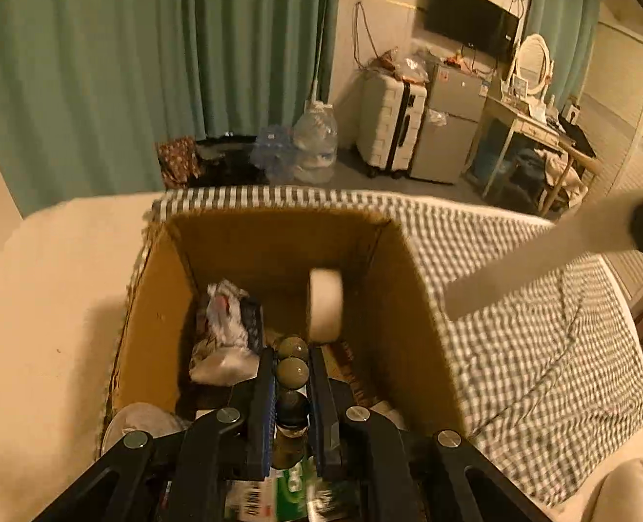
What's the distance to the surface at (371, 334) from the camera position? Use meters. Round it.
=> About 0.31 m.
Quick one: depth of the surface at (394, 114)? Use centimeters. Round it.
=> Depth: 150 cm.
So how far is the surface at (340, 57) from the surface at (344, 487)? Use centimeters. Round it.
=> That's roughly 202 cm.
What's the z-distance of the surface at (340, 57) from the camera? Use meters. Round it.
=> Around 1.57 m.
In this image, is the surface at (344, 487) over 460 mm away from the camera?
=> No.
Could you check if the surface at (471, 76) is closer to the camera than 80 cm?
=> No.
